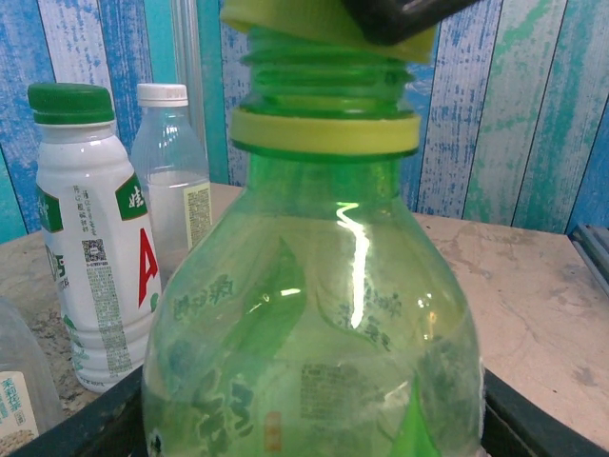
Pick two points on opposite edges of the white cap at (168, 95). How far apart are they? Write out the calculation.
Actual span ≈ 3.9 cm
Opposite edges: (137, 95), (186, 95)
Span in the image = 186 − 137 = 49 px
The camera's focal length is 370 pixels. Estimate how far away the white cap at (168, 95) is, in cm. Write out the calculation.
Distance from the camera = focal length × actual span ÷ span in the image = 370 × 3.9 ÷ 49 = 29.4 cm
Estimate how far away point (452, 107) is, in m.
0.60
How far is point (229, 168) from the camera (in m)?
0.81
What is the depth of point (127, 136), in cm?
65.7
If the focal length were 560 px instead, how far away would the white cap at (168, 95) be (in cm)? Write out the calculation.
Distance from the camera = focal length × actual span ÷ span in the image = 560 × 3.9 ÷ 49 = 44.6 cm
